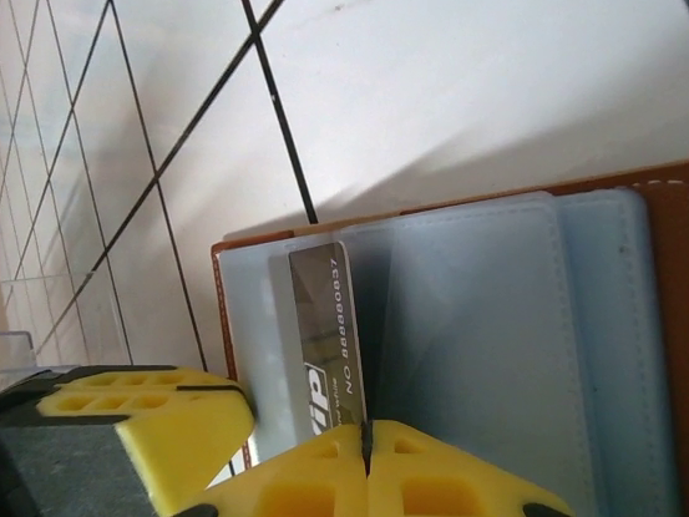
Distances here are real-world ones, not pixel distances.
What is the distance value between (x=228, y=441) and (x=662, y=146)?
0.140 meters

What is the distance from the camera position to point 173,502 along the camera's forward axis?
13.9 cm

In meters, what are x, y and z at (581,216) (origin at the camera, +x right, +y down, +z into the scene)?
(0.038, -0.007, 0.079)

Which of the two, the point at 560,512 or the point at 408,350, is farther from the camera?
the point at 408,350

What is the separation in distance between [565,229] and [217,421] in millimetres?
119

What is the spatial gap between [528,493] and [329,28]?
0.385 ft

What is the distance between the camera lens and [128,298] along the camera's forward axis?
280 mm

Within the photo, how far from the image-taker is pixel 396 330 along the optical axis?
0.112 metres

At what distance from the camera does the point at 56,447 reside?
0.136m

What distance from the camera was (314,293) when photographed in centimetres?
11.5

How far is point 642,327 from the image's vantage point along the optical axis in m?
0.074

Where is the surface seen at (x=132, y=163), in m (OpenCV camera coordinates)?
(-0.106, -0.048, 0.250)

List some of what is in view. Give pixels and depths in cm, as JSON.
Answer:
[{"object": "dark card", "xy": [324, 340], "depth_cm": 11.3}]

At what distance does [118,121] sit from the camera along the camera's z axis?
0.849 ft

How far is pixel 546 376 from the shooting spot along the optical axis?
8.5 centimetres

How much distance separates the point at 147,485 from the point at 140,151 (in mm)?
161

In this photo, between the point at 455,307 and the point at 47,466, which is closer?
the point at 455,307

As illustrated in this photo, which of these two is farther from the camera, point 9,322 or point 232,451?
point 9,322
